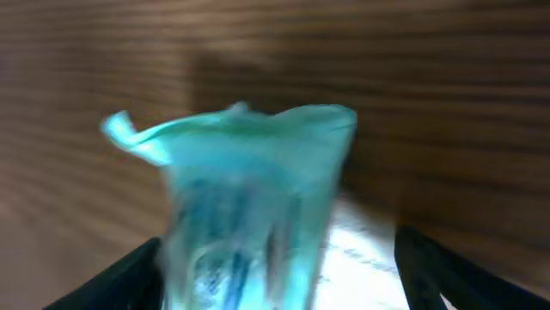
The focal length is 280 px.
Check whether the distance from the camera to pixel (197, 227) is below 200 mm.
yes
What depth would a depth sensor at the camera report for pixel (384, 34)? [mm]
roughly 90 mm
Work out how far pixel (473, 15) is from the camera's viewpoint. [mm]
roughly 80 mm
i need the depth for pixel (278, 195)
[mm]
roughly 83 mm
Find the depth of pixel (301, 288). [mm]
roughly 88 mm
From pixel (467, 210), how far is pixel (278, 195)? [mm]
roughly 61 mm
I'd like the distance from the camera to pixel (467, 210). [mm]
roughly 89 mm
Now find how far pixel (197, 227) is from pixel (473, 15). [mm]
roughly 101 mm
